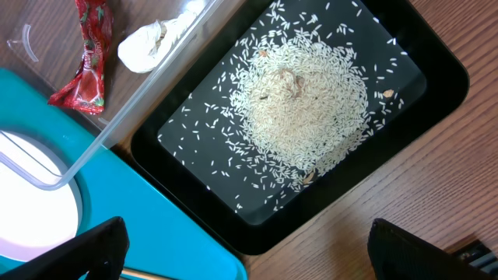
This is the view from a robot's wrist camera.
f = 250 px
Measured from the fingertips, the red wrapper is 27.0 centimetres away.
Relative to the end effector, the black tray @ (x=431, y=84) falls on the right.
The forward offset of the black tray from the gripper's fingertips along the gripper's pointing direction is 17.0 centimetres.
